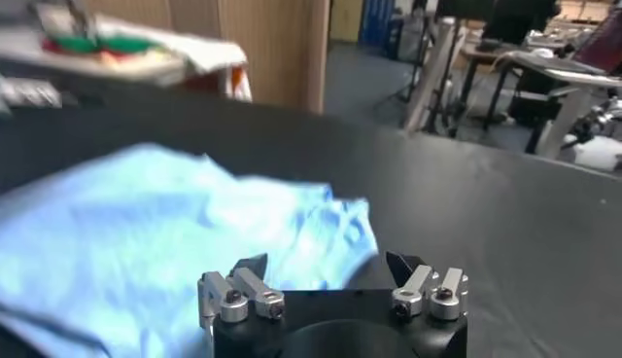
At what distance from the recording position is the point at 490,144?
8.965ft

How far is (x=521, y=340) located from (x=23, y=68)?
0.996 m

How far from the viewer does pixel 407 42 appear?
5506 millimetres

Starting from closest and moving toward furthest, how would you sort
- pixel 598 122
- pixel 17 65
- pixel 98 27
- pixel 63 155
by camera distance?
1. pixel 63 155
2. pixel 17 65
3. pixel 98 27
4. pixel 598 122

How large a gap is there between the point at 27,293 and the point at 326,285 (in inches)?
7.94

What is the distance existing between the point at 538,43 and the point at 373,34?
4.403 meters

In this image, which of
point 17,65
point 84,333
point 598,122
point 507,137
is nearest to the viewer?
point 84,333

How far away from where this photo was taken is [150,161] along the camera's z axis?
34.9cm

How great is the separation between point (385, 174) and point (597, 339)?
0.248 metres

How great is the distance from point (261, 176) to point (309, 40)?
5.400 ft

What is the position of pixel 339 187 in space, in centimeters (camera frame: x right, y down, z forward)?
(3.2, 0.3, 38.0)

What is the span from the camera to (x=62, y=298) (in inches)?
8.26

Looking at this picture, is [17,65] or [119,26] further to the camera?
[119,26]

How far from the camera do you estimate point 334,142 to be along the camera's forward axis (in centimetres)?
48.5

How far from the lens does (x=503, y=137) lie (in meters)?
2.906

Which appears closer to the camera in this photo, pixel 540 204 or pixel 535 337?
pixel 535 337

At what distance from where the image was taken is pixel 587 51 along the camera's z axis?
1.396 meters

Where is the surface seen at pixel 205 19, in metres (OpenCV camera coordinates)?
(-0.598, -0.918, 1.776)

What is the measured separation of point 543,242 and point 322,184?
23.8 centimetres

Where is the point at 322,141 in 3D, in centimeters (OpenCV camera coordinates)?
(1.5, -6.5, 48.5)

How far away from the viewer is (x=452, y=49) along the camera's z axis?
6.369ft

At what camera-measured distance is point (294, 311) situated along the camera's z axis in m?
0.149

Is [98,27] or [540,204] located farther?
[98,27]
